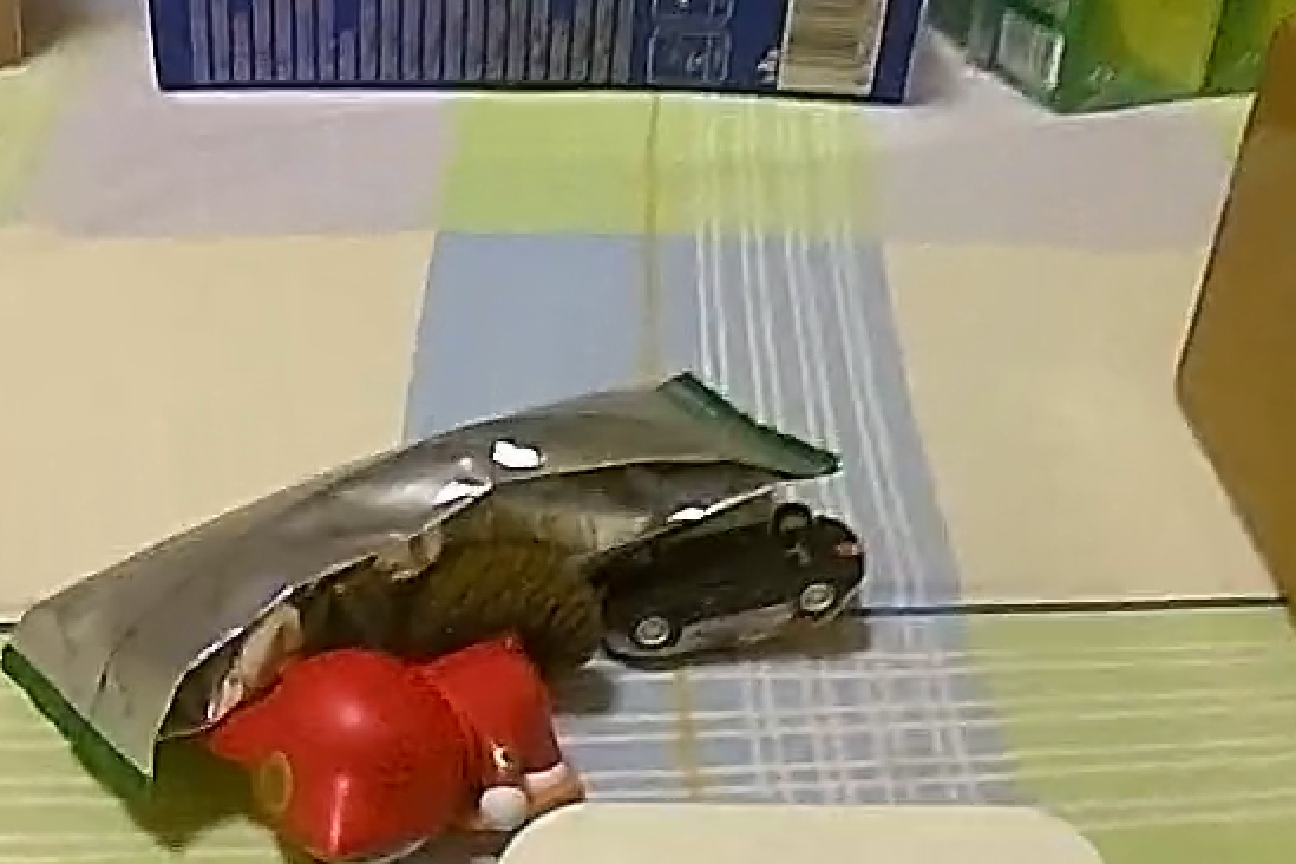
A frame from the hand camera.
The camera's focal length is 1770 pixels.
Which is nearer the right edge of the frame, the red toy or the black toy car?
the black toy car
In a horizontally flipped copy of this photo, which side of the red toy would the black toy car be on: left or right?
left
